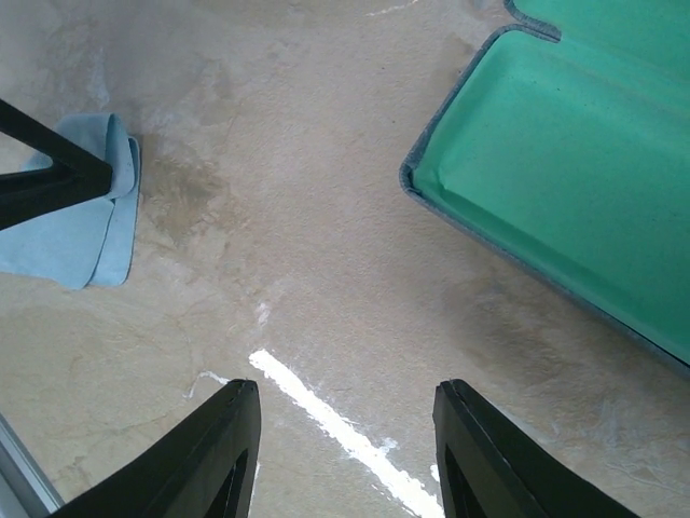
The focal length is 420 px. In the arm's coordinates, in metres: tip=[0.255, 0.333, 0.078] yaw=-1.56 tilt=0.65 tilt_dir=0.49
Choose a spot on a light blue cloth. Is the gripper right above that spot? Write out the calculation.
Light blue cloth: pixel (78, 245)
Spot straight below the gripper: (408, 365)
Offset right in the picture: about -0.175 m
Offset up in the picture: about 0.053 m
Picture right, in the arm's axes = (cos(yaw), sin(yaw)) = (cos(-1.56), sin(-1.56)) = (0.011, -1.000)
Picture up, in the arm's axes = (-sin(yaw), cos(yaw)) = (1.000, 0.011)
Move = offset right * picture right + offset up * picture up = -0.175 * (0.011, -1.000) + 0.053 * (1.000, 0.011) = (0.051, 0.176) m
New position = tip + move = (0.255, 0.333) + (0.051, 0.176) = (0.306, 0.509) m
Distance to move = sqrt(0.051^2 + 0.176^2) = 0.183 m
Lined up (within 0.02 m)? 0.183 >= 0.02, so no
